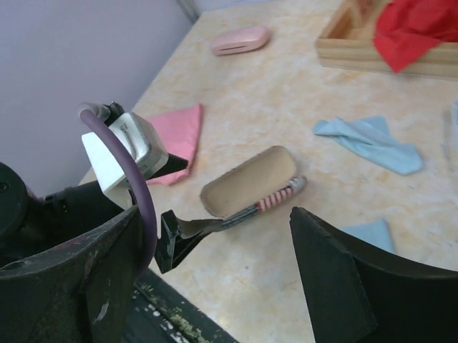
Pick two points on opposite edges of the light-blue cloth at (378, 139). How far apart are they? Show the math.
Actual size ≈ 12.7 cm
Edge pixels: (335, 118), (421, 160)
Apparent size = √((421 − 335)² + (160 − 118)²) = 96 px
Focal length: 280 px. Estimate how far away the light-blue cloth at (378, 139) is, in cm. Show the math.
Distance = focal length × actual size / apparent size = 280 × 12.7 / 96 = 37.0 cm
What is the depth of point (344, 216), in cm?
37.1
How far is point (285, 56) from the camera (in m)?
0.588
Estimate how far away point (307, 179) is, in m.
0.423
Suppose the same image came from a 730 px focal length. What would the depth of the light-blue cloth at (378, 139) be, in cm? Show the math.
Distance = focal length × actual size / apparent size = 730 × 12.7 / 96 = 96.6 cm
